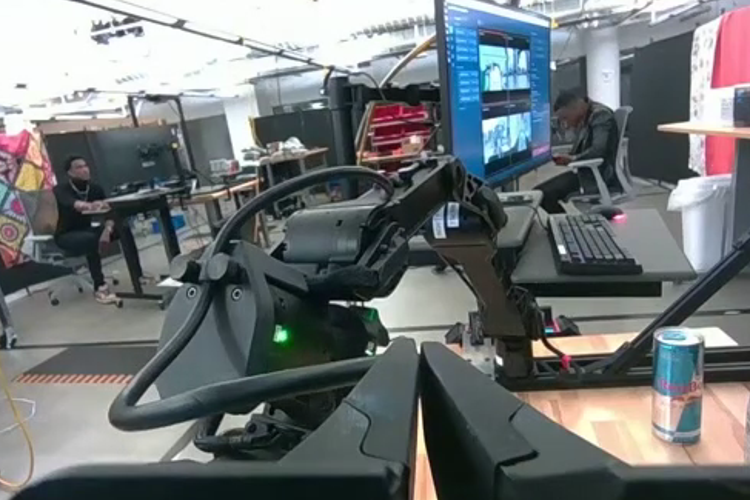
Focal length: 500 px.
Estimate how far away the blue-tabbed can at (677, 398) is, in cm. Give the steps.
Actual size: about 13.9 cm
Edge pixels: (676, 442), (679, 328)
Apparent size = sqrt((679 - 676)^2 + (442 - 328)^2) = 114 px
Distance = focal length * actual size / apparent size = 500 * 13.9 / 114 = 61.0 cm
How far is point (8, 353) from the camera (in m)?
3.554
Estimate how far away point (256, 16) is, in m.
4.873
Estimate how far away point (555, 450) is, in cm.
6.1
